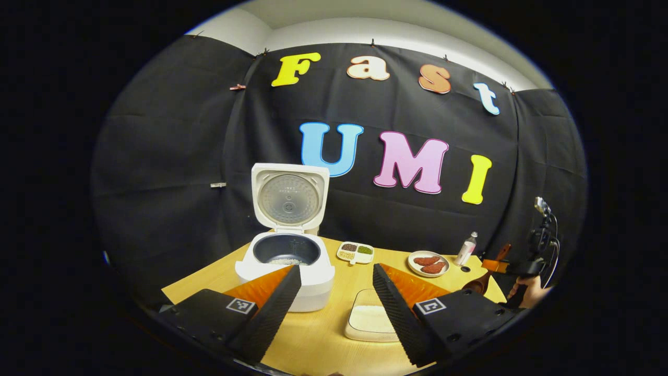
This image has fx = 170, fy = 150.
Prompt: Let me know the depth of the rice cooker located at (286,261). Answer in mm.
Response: Approx. 527 mm

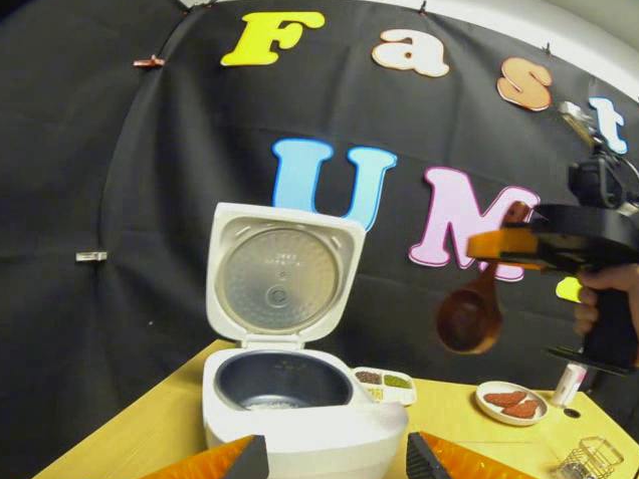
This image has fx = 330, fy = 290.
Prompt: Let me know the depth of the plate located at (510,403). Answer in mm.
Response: Approx. 585 mm

